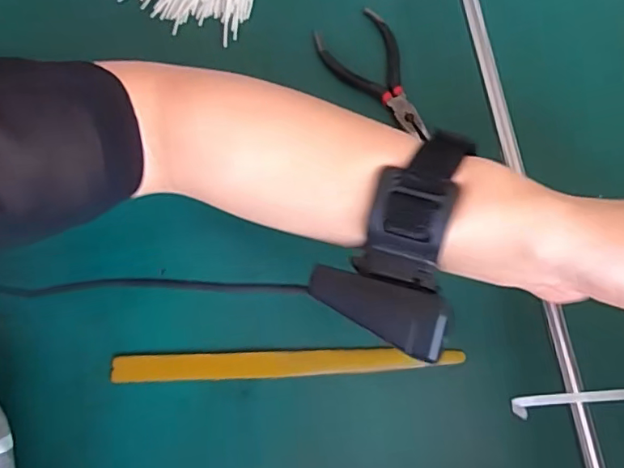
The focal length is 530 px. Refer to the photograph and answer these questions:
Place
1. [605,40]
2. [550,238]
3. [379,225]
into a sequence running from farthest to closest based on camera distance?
[605,40]
[379,225]
[550,238]

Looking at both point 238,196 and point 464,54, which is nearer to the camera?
point 238,196

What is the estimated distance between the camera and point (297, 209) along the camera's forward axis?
26.3cm

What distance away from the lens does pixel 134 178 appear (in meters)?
0.27

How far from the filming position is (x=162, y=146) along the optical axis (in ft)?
0.85

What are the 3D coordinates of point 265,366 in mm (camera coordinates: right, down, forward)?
(-30, 87, 347)

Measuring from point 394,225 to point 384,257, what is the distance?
24 mm

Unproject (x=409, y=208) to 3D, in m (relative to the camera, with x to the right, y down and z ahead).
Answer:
(0.043, -0.011, 0.232)

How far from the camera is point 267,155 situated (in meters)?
0.25

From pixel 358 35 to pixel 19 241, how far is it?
0.927 feet

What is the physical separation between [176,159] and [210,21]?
194mm

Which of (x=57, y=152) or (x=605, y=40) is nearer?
(x=57, y=152)

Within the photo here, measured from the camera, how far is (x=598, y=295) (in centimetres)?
22.7

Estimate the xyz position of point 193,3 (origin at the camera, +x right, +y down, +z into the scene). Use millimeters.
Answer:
(-92, -179, 409)

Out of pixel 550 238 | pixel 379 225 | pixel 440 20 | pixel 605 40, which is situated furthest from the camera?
pixel 605 40

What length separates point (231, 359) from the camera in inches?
13.70

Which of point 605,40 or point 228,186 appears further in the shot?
point 605,40

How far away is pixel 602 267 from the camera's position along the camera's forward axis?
21.4 cm

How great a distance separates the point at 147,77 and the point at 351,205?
0.12 meters

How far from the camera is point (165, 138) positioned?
0.26m

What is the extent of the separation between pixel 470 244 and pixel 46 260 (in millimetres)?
278

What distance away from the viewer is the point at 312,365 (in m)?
0.35
